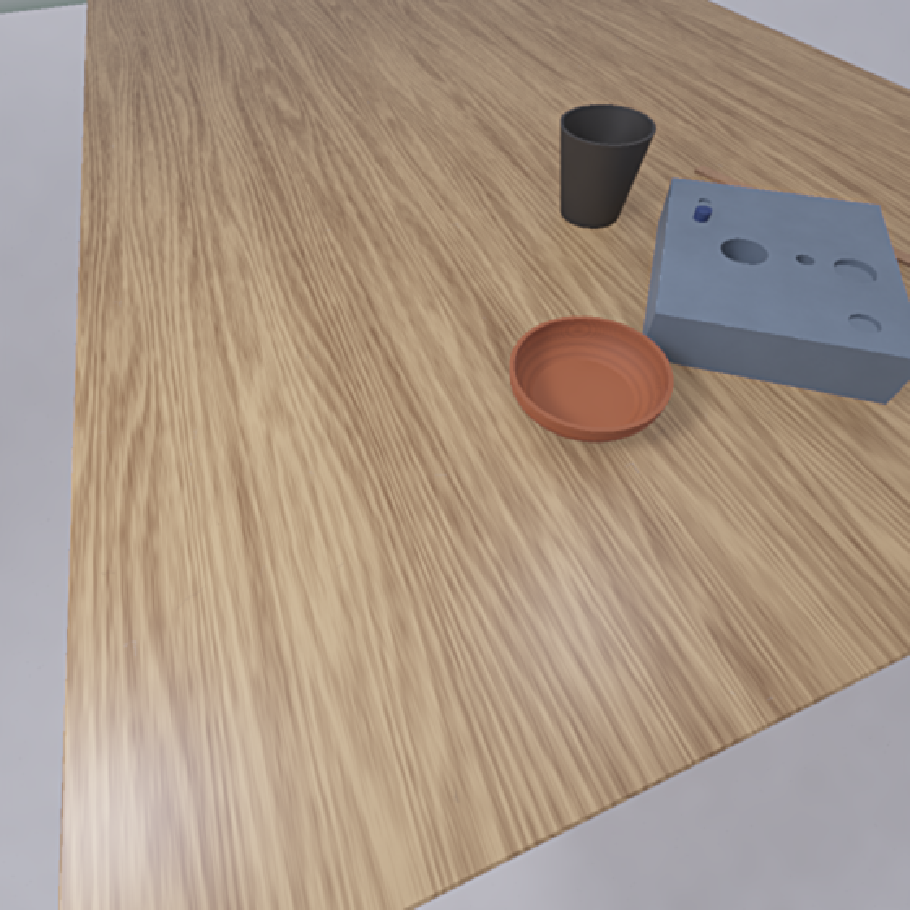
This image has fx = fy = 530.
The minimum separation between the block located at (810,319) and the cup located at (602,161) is 32 mm.
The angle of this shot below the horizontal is 54 degrees.
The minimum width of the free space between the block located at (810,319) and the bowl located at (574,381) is 11 mm.
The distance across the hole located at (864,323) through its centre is 22 mm.
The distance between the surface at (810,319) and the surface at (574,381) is 172 mm.
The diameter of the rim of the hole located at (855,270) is 32 mm.
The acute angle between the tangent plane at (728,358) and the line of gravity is 0 degrees.
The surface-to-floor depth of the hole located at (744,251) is 20 mm.
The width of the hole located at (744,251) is 37 mm.
